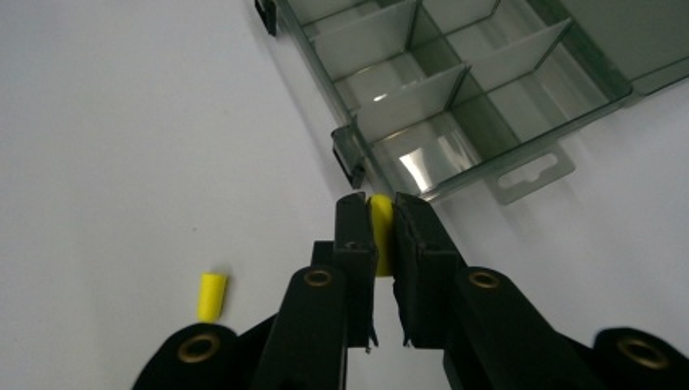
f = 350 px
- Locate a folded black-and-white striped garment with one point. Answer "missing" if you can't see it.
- missing
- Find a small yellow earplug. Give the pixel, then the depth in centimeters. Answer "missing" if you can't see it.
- column 382, row 233, 9.0 cm
